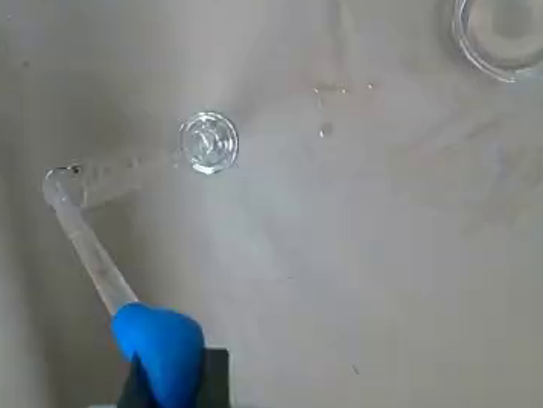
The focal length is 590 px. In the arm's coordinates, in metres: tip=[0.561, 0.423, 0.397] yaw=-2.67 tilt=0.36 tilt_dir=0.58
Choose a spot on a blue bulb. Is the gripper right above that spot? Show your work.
Blue bulb: at (157, 347)
Where the gripper would land: (364, 166)
Error right in the image ≈ 0.001 m
Error up in the image ≈ 0.016 m, ignoring height (the point only appears below the landing spot because of the viewpoint)
Image right, in the arm's axes = (cos(yaw), sin(yaw)) = (cos(-2.67), sin(-2.67)) = (-0.891, -0.454)
Image up, in the arm's axes = (-sin(yaw), cos(yaw)) = (0.454, -0.891)
Move = error right × image right + error up × image up = 0.001 × (-0.891, -0.454) + 0.016 × (0.454, -0.891) = (0.006, -0.015) m
Target = tip + move = (0.561, 0.423) + (0.006, -0.015) = (0.567, 0.408) m
Length of the move = √(0.006² + (-0.015)²) = 0.016 m
Lined up (within 0.02 m)? 0.016 < 0.02, so yes
